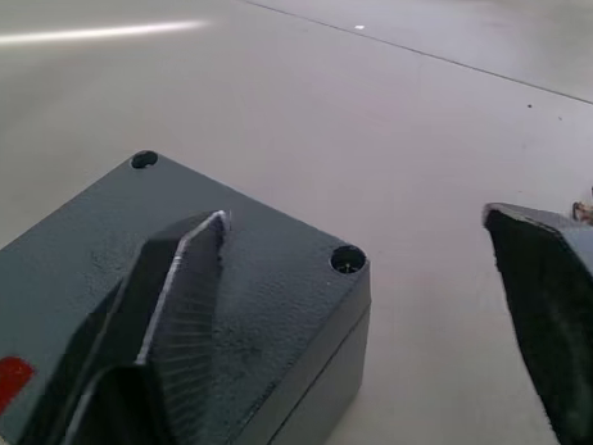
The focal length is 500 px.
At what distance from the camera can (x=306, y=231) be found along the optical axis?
0.379 ft

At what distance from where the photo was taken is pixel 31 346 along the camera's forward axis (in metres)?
0.104

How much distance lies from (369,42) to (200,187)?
202 millimetres

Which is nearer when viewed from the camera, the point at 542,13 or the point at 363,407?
the point at 363,407

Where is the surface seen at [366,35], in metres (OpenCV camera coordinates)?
(0.043, -0.116, 0.304)

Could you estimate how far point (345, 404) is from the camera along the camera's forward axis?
136 millimetres

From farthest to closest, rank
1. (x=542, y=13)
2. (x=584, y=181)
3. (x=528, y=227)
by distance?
(x=542, y=13) > (x=584, y=181) > (x=528, y=227)

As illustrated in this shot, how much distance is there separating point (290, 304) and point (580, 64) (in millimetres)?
245

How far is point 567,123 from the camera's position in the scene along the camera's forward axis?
0.740ft

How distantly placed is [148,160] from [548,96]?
0.653ft

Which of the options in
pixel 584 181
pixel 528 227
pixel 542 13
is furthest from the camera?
pixel 542 13

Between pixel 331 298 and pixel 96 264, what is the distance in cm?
5.6

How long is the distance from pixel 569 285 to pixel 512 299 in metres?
0.029

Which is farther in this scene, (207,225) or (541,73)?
(541,73)

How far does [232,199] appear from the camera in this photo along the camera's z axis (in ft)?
0.422

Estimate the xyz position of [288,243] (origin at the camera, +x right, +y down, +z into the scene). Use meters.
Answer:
(-0.002, 0.005, 0.113)

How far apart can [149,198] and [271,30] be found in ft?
0.715

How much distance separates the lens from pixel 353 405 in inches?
5.51

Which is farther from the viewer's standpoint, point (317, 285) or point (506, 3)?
point (506, 3)

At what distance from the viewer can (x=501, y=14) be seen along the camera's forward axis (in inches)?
12.22

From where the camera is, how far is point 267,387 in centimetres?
9.0

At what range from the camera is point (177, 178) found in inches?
5.35

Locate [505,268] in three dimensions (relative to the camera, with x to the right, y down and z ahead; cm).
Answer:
(4.3, 1.0, 10.3)
